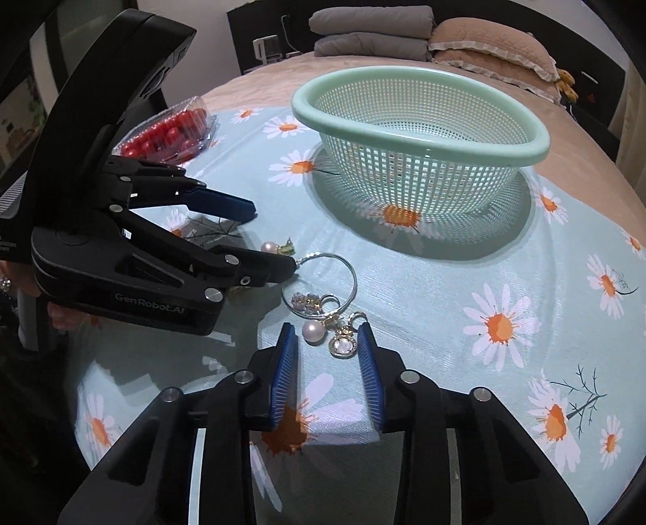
The spot at (x=273, y=409) closer than the spot at (x=317, y=220)?
Options: No | Yes
Yes
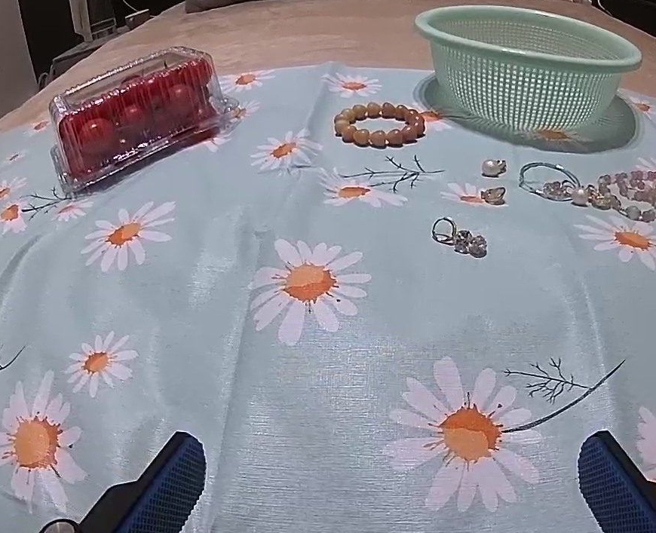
The spot at (x=246, y=446) closer than the spot at (x=603, y=260)?
Options: Yes | No
Yes
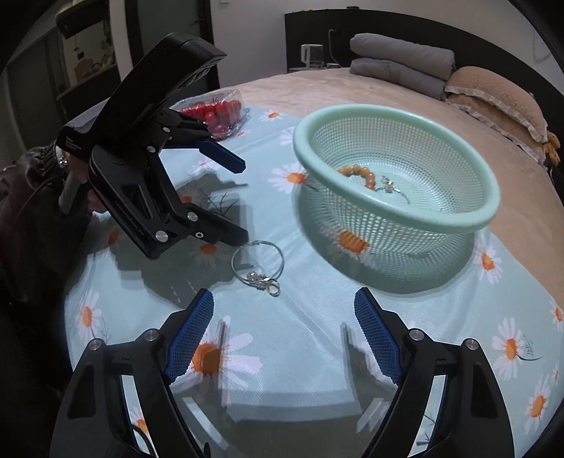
The spot at (x=213, y=376) closer than the spot at (x=382, y=305)?
Options: Yes | No
Yes
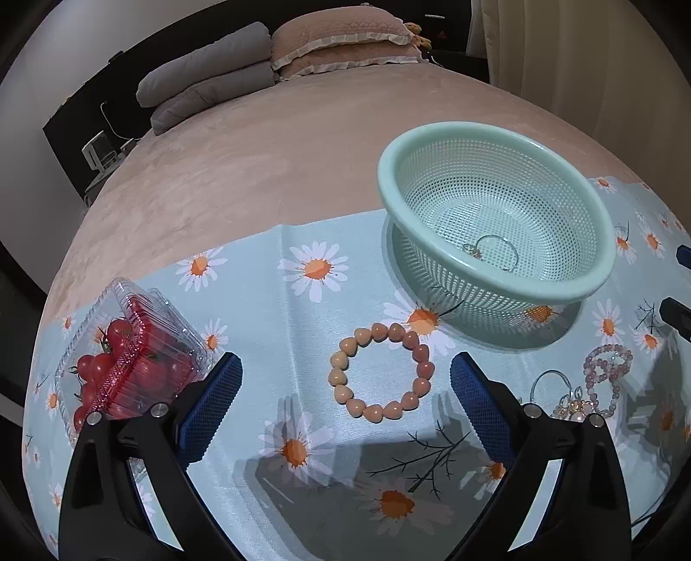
The spot at (x=381, y=81) closer than the spot at (x=387, y=260)?
Options: Yes | No
No
